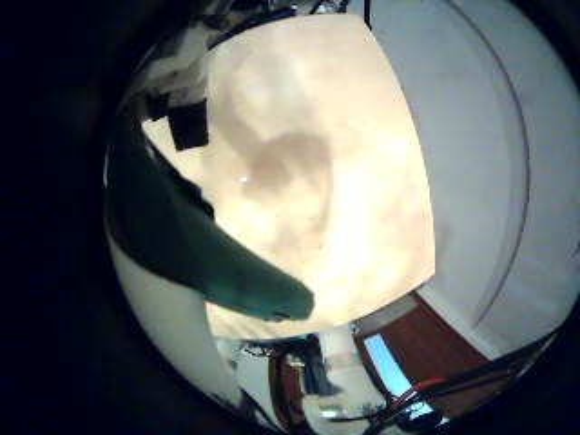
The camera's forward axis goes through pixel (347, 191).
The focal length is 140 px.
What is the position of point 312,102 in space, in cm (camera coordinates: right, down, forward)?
(-6.3, -15.8, 21.0)

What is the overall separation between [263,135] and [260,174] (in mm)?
68

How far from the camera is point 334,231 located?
9.46 inches

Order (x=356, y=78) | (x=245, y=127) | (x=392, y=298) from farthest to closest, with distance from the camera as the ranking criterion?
(x=392, y=298), (x=356, y=78), (x=245, y=127)

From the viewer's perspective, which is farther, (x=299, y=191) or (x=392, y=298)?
(x=392, y=298)

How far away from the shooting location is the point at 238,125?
0.598 feet

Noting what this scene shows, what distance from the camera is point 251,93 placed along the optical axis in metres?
0.181

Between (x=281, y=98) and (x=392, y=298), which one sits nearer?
(x=281, y=98)

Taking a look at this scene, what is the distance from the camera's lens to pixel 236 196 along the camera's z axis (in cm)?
19.4

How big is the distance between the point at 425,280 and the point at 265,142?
0.514 meters

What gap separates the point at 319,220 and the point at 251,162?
156mm

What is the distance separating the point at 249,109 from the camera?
18.4cm

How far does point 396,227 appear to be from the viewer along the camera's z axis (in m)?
0.271

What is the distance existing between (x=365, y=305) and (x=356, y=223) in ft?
0.757

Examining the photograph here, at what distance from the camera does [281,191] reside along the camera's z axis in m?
0.213

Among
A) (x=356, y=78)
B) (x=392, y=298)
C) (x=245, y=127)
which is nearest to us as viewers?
(x=245, y=127)

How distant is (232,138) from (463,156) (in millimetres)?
390

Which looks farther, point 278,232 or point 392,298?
point 392,298

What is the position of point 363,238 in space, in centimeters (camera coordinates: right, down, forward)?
(2.9, 9.1, 25.5)

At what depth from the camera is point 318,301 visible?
0.246 m

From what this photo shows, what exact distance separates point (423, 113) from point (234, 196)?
0.380 metres

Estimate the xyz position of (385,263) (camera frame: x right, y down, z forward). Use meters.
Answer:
(0.082, 0.161, 0.275)

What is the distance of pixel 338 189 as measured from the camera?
9.23 inches
